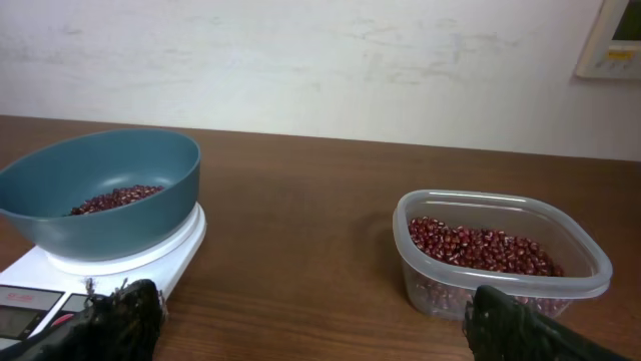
**Question:** how much do we shift the wrist sideways to center the fingers on the scale at (43, 281)
Measure in metres. Roughly is fine.
**Answer:** 0.24 to the left

**Question:** How far does the TCP still need to travel forward to reach the level of the bowl at (74, 170) (metres)? Roughly is fine.
**Answer:** 0.24

**Question:** Could you tell me how far to the left or right the bowl at (74, 170) is from the fingers (metres)? Roughly is fine.
**Answer:** 0.26 to the left

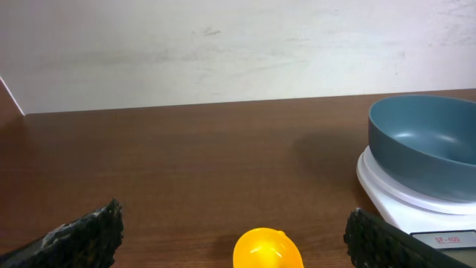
**Question:** how much do we shift the wrist sideways to center the fingers on the scale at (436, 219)
Measure in metres. Roughly is fine.
**Answer:** 0.22 to the right

**Question:** How far does the TCP still need to travel forward to reach the level of the yellow scoop (metres)? Roughly is fine.
**Answer:** 0.10

**Question:** Could you tell me how far to the left or right the yellow scoop is from the fingers (metres)? Roughly is fine.
**Answer:** 0.03 to the right

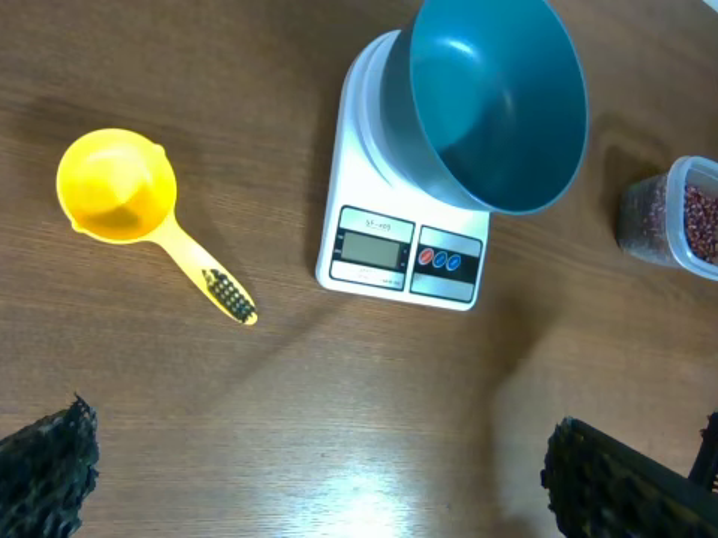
**Question:** how much do we shift the wrist sideways to center the fingers on the yellow scoop
Measure in metres. Roughly is fine.
**Answer:** 0.13 to the left

**Question:** How far does the TCP still need to travel forward to reach the level of the scale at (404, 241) (metres)? Roughly is fine.
**Answer:** 0.28

**Question:** Could you tell me how far to the left or right the scale is from the fingers (metres)? Roughly is fine.
**Answer:** 0.06 to the right

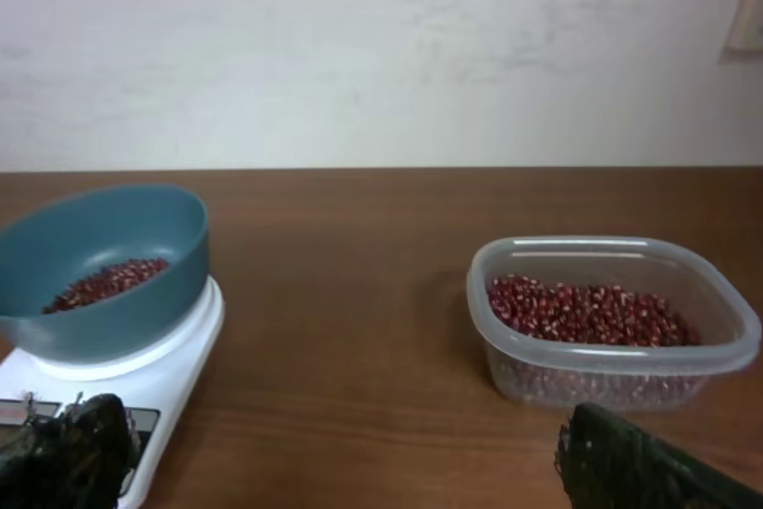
**Question:** how much do we shift the wrist sideways to center the fingers on the scale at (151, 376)
Measure in metres. Roughly is fine.
**Answer:** 0.14 to the left

**Question:** How far does the TCP still need to travel forward to reach the level of the bowl at (110, 225) (metres)? Roughly is fine.
**Answer:** 0.30

**Question:** Could you tell me how far to the left or right the bowl at (110, 225) is from the fingers (metres)? Roughly is fine.
**Answer:** 0.21 to the left

